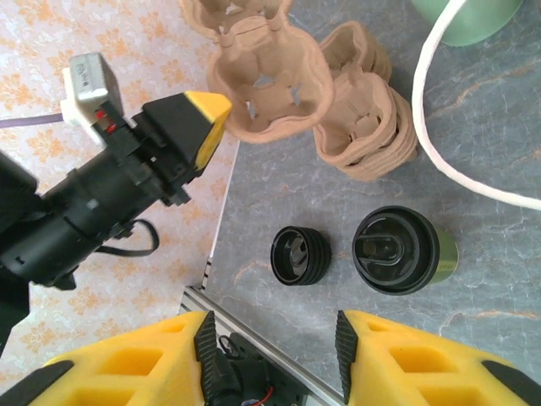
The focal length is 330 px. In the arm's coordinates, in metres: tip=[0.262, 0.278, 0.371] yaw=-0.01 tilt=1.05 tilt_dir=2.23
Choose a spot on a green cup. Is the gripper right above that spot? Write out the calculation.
Green cup: pixel (482, 17)
Going straight down, the gripper lands at: (535, 306)
Error right in the image ≈ 0.018 m, after correcting for the viewing angle (in raw pixels, the point is left of the landing spot)
Error up in the image ≈ 0.316 m
Image right, in the arm's axes = (cos(yaw), sin(yaw)) = (cos(-0.01), sin(-0.01)) = (1.000, -0.010)
Image up, in the arm's axes = (-sin(yaw), cos(yaw)) = (0.010, 1.000)
Move = error right × image right + error up × image up = 0.018 × (1.000, -0.010) + 0.316 × (0.010, 1.000) = (0.021, 0.316) m
New position = tip + move = (0.262, 0.278) + (0.021, 0.316) = (0.283, 0.594) m
Length of the move = √(0.021² + 0.316²) = 0.317 m
Lined up (within 0.02 m)? 0.317 ≥ 0.02, so no
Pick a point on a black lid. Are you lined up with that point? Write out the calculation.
Black lid: pixel (395, 249)
Going straight down, the gripper lands at: (535, 306)
Error right in the image ≈ -0.081 m
Error up in the image ≈ 0.054 m
Image right, in the arm's axes = (cos(yaw), sin(yaw)) = (cos(-0.01), sin(-0.01)) = (1.000, -0.010)
Image up, in the arm's axes = (-sin(yaw), cos(yaw)) = (0.010, 1.000)
Move = error right × image right + error up × image up = -0.081 × (1.000, -0.010) + 0.054 × (0.010, 1.000) = (-0.080, 0.055) m
New position = tip + move = (0.262, 0.278) + (-0.080, 0.055) = (0.182, 0.333) m
Length of the move = √((-0.080)² + 0.055²) = 0.097 m
Lined up (within 0.02 m)? 0.097 ≥ 0.02, so no
